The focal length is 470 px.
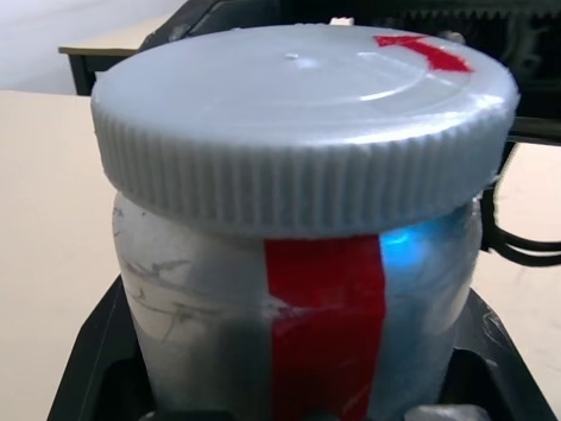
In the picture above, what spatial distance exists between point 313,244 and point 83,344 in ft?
0.155

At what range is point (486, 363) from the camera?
77 millimetres

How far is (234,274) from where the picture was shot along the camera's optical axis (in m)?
0.060

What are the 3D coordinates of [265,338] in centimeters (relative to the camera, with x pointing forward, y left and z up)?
(6.2, 0.2, -1.7)

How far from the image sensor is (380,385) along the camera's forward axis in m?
0.067

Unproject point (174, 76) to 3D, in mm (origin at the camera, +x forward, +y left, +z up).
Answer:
(69, 16, 20)

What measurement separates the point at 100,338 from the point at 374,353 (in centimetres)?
4.7

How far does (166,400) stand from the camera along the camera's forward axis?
0.076 metres

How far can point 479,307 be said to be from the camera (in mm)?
86

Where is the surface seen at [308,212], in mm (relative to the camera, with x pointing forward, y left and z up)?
(55, -3, 0)

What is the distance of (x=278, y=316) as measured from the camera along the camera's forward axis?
0.060 m

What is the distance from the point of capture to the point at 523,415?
0.069 meters

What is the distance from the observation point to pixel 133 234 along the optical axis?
0.213 feet

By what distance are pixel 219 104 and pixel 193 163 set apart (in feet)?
0.036

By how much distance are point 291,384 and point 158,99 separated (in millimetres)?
43

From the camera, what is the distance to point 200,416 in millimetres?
63

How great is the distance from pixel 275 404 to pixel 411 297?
0.98 inches

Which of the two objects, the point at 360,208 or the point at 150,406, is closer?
the point at 360,208

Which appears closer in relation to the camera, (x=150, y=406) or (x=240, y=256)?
(x=240, y=256)

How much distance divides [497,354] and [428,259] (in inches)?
1.11
